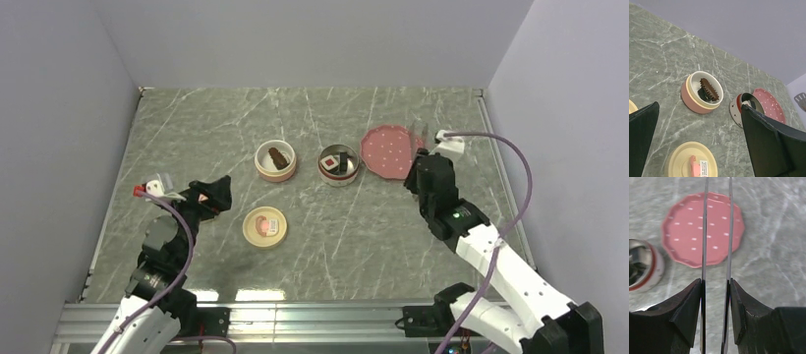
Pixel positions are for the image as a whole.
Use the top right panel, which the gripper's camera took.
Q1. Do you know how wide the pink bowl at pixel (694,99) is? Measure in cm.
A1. around 11.2cm

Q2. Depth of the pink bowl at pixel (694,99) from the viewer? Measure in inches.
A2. around 14.3in

